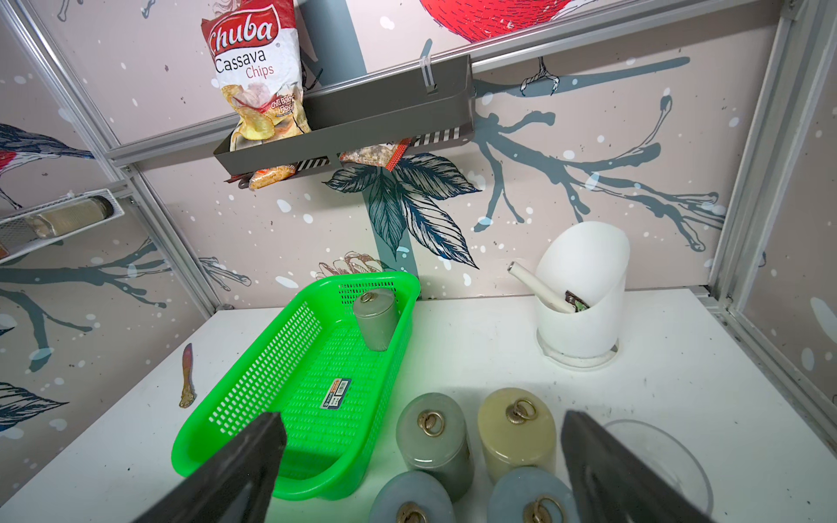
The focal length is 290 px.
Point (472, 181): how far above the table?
Its height is 219 mm.
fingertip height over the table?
The tips are 303 mm up.
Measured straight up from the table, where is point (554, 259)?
Its height is 128 mm.
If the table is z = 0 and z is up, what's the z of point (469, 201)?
It's 183 mm up.
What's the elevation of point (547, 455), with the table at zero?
Its height is 80 mm.
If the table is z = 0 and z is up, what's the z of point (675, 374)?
It's 0 mm up.
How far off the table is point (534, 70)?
It's 374 mm up.
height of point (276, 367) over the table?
It's 47 mm up.
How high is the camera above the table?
The camera is at 392 mm.
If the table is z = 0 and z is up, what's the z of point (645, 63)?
Its height is 348 mm.
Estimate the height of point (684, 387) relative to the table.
Its height is 0 mm.
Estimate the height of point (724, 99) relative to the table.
Its height is 281 mm.
